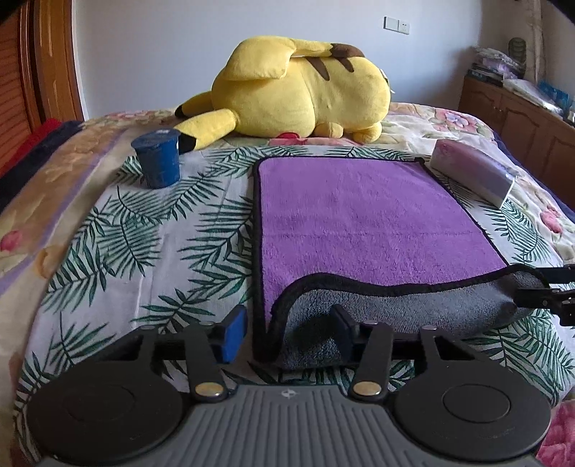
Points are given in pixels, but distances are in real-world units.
(1) Q: distance between the spot at pixel (340, 91) and the spot at pixel (81, 289)? A rough figure will do.
Solution: 54 cm
(2) how far away is the spot at pixel (349, 260) from the spot at pixel (174, 261)
A rough figure will do.
Solution: 16 cm
(3) What's the distance between the spot at pixel (450, 82) and the spot at pixel (329, 241)? A rough figure will do.
Solution: 183 cm
(4) Estimate the distance between the camera and the spot at pixel (81, 289). A rough figure will do.
Solution: 19 cm
(5) checking depth order, the spot at pixel (340, 91) or the spot at pixel (174, 261) nearer the camera?
Solution: the spot at pixel (174, 261)
(6) Tell me the distance from the viewpoint to the spot at pixel (349, 260). A rough figure will do.
Solution: 23 cm
(7) From where the camera stands, is the spot at pixel (316, 362) or the spot at pixel (329, 241) closer?
Solution: the spot at pixel (316, 362)
